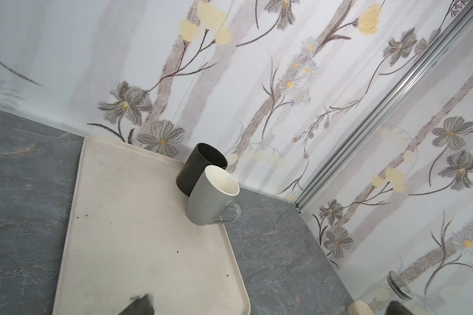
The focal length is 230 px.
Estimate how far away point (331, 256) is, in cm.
85.8
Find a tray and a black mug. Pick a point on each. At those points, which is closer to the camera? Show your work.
Tray: at (137, 249), depth ≈ 36.0 cm
Black mug: at (199, 157), depth ≈ 49.6 cm
Depths: 36.0 < 49.6
Answer: tray
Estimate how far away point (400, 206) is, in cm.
74.1
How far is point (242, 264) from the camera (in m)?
0.492
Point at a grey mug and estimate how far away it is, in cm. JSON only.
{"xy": [216, 189], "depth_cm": 43.3}
